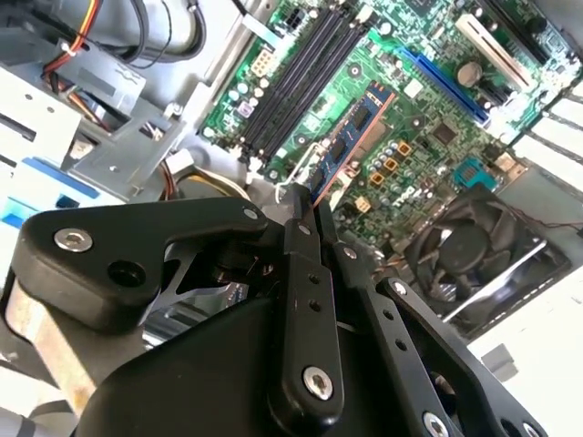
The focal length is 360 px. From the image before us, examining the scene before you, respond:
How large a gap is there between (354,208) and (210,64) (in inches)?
7.63

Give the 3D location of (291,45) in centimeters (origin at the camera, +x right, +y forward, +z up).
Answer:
(0.0, 29.0, 14.0)

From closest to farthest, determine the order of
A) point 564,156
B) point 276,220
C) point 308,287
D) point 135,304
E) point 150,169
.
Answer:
point 135,304, point 308,287, point 276,220, point 150,169, point 564,156

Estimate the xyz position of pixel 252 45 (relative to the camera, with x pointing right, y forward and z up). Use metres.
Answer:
(-0.031, 0.291, 0.140)

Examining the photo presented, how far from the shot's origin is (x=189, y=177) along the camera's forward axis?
346mm

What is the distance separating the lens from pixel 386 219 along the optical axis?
381mm

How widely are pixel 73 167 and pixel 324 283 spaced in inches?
6.68

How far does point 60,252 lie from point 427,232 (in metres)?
0.311

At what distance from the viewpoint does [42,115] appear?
174 millimetres

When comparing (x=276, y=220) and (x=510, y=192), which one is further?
(x=510, y=192)

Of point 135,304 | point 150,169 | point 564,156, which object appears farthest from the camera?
point 564,156

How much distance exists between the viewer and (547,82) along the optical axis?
0.313 metres

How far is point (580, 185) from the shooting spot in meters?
0.263

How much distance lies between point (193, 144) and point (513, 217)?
277 millimetres

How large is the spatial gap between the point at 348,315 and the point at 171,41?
11.54 inches

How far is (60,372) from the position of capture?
6.4cm

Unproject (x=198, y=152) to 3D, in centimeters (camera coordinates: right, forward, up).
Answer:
(-8.9, 34.8, 6.3)

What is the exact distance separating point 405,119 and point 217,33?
181mm

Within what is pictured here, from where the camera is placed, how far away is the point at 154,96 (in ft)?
1.057

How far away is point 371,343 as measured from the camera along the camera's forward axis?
0.082m

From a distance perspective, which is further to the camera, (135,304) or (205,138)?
(205,138)

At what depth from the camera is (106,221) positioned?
0.078 meters

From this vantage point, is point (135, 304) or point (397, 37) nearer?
point (135, 304)
